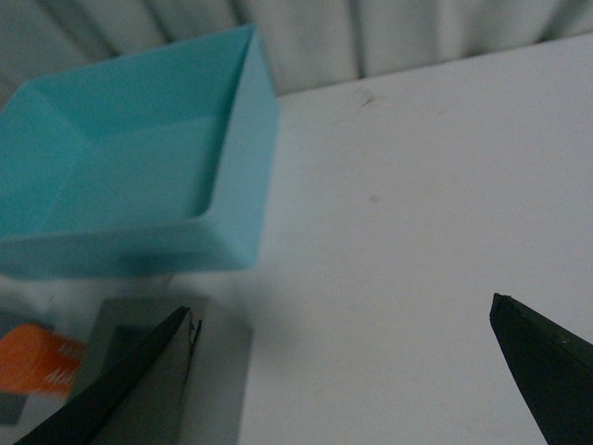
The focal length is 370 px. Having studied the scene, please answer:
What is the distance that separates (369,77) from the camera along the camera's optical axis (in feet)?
1.45

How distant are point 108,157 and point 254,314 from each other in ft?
1.08

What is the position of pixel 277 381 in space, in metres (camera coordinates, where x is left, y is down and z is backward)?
(0.016, 0.122, -0.291)

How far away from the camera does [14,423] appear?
0.33 meters

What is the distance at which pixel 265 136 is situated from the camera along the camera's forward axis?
15.36 inches

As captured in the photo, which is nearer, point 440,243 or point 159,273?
point 440,243

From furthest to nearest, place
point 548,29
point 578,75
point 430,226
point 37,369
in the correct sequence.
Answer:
point 548,29, point 578,75, point 430,226, point 37,369

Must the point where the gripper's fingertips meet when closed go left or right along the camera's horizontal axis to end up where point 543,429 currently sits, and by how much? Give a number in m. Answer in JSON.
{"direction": "right", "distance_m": 0.049}

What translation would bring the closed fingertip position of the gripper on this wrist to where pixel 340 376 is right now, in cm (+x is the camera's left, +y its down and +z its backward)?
(-2.5, 9.2, -18.0)

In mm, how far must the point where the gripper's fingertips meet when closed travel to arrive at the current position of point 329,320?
212

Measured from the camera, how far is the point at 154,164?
46.6cm

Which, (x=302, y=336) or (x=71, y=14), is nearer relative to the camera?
(x=302, y=336)

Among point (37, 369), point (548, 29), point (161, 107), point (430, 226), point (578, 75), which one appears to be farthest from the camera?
point (161, 107)

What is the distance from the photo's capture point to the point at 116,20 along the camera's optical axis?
383 mm

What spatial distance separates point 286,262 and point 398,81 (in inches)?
9.93

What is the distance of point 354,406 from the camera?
0.878 ft

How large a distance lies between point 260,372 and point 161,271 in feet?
0.46

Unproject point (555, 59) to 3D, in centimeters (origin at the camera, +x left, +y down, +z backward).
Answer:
(-26.8, -17.3, -37.9)

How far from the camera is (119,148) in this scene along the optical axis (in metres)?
0.50

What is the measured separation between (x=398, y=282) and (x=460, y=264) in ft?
0.17

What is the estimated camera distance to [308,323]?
0.31 metres

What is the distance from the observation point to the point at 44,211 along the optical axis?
46.4 centimetres

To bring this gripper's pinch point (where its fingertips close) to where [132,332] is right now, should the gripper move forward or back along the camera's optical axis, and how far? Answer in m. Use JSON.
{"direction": "forward", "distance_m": 0.159}

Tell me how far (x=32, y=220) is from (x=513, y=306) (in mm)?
522

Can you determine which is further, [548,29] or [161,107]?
[161,107]

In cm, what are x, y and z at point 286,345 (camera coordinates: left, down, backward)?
(0.9, 9.8, -30.4)

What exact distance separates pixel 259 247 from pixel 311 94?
213 mm
